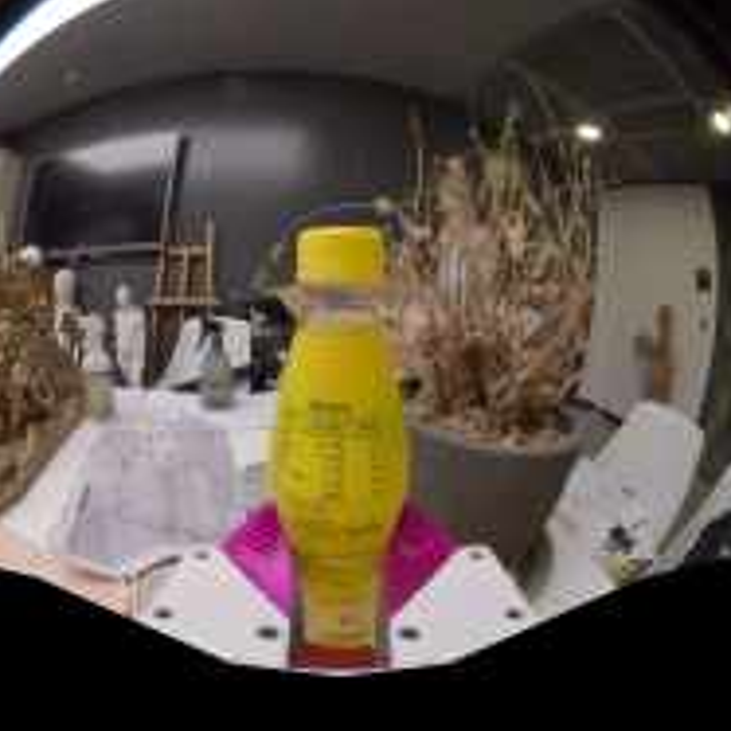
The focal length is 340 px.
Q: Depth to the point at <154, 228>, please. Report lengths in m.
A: 1.813 meters.
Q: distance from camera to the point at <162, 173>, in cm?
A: 172.2 centimeters.
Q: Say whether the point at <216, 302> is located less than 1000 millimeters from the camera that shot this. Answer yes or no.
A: No.
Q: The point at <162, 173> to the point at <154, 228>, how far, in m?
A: 0.400 meters.
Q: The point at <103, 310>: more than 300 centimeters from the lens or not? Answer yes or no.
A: No.
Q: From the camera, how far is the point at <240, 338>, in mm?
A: 1530 millimeters.
